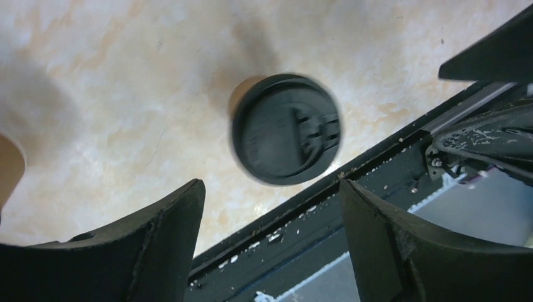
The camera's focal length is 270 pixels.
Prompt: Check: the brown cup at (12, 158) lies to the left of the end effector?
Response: yes

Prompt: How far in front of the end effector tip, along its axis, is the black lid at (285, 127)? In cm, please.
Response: 6

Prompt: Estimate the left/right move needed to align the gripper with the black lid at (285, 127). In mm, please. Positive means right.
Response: +11

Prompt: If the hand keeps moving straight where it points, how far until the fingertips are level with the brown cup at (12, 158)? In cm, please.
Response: 5

